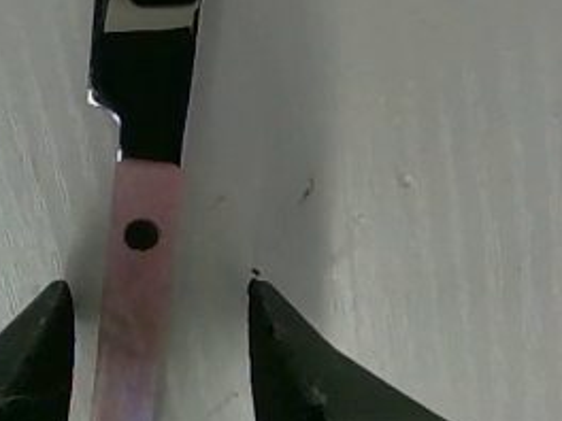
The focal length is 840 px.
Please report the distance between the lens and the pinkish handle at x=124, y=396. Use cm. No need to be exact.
15 cm
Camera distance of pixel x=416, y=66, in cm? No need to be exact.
14 cm
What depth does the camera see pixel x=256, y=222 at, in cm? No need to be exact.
15 cm
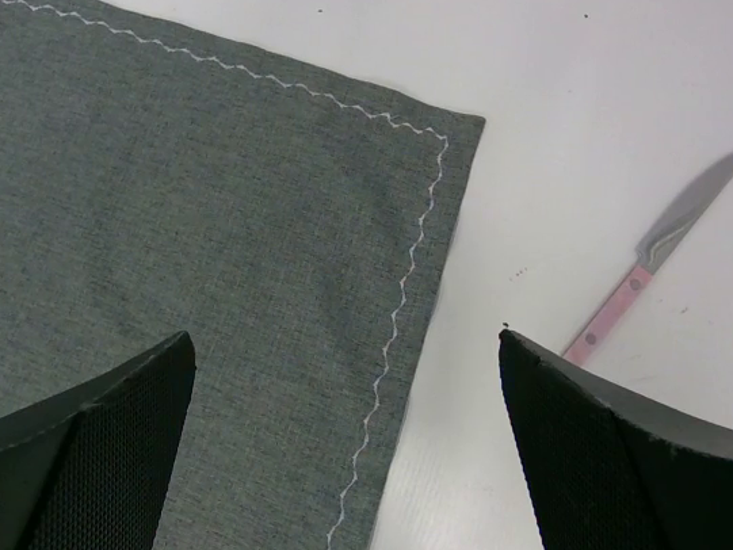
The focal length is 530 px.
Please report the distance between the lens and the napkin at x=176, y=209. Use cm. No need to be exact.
35 cm
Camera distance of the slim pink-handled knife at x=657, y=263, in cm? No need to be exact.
34 cm
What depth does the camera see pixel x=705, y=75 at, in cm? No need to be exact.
37 cm
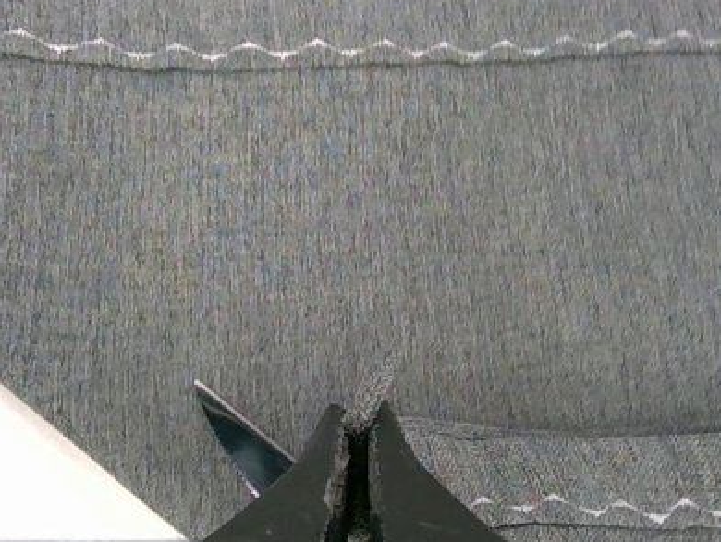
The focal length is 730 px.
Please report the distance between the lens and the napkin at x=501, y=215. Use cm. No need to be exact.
23 cm
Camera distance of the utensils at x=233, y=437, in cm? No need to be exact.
20 cm
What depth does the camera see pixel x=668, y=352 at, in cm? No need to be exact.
22 cm
